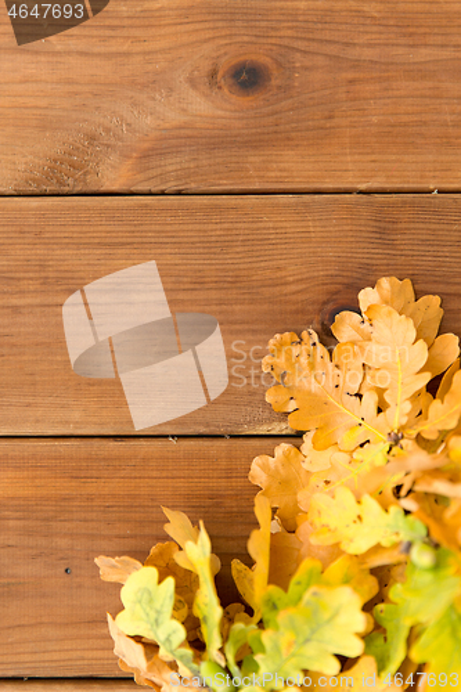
If I'm looking through this camera, how far away is the oak leaf near [206, 594]?
[A] 10 inches [B] 7 inches [C] 5 inches
[A] 10 inches
